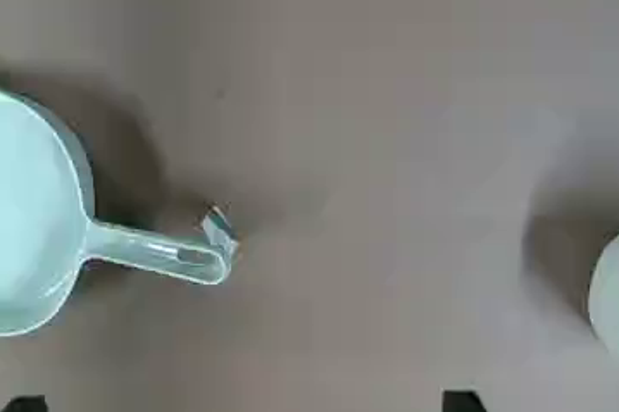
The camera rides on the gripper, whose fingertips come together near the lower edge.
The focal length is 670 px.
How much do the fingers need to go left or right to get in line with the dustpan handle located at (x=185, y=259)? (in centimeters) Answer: left by 8.1 cm
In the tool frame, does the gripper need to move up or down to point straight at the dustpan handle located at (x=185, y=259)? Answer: down
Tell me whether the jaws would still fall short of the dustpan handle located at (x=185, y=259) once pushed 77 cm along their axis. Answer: nope
